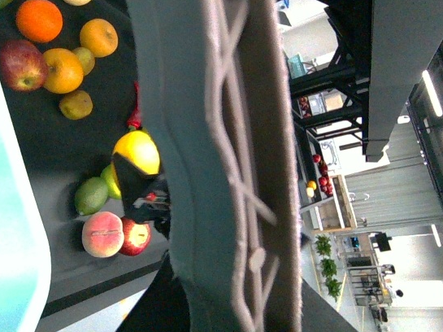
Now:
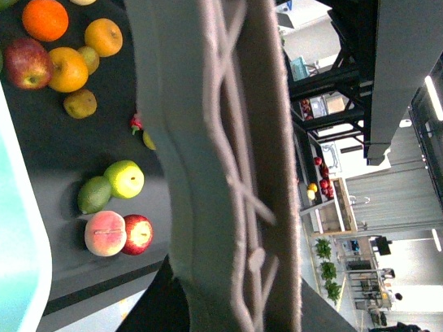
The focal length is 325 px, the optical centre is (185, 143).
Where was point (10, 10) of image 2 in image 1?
[3, 12]
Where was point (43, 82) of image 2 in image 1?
[37, 84]
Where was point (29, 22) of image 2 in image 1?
[23, 23]
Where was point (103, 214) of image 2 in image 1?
[100, 215]
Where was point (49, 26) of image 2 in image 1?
[43, 27]
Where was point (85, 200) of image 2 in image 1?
[82, 201]
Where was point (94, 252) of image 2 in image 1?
[92, 253]
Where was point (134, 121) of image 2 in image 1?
[131, 122]
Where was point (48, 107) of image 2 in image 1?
[43, 109]
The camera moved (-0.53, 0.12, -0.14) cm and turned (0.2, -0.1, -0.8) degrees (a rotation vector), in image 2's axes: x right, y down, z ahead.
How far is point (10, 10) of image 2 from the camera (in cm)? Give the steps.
Match in image 1: (3, 12)
Lens distortion: small
Without the rotation = (3, 12) rotated by (-0.2, 0.1, 0.8) degrees = (6, 11)
Shift in x = 6 - 10 = -4 px, too small to triangulate
Depth by eye: about 55.7 cm
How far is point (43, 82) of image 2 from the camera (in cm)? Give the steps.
Match in image 1: (37, 84)
Lens distortion: small
Without the rotation = (37, 84) rotated by (-0.2, 0.1, 0.8) degrees = (39, 83)
Shift in x = 39 - 43 = -4 px, too small to triangulate
Depth by eye: about 53.1 cm
